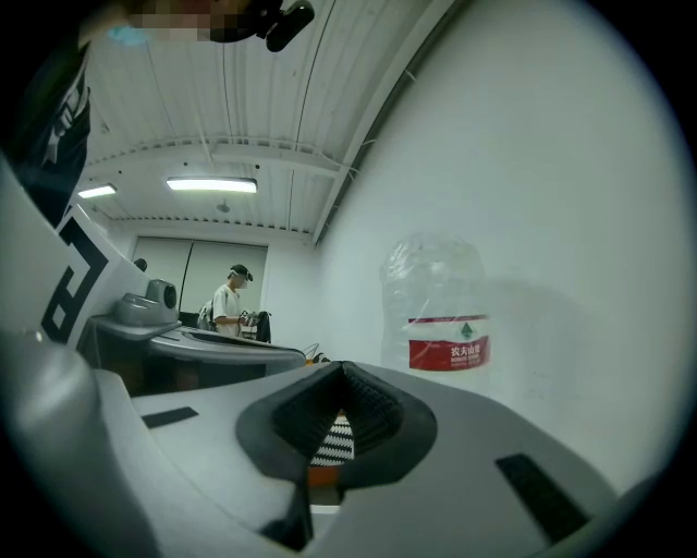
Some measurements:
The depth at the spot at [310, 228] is 3.28 m.
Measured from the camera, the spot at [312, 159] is 1.60 m away.
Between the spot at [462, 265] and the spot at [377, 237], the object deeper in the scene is the spot at [377, 237].
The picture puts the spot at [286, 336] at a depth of 2.79 m.
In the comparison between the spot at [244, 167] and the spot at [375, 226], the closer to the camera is the spot at [375, 226].
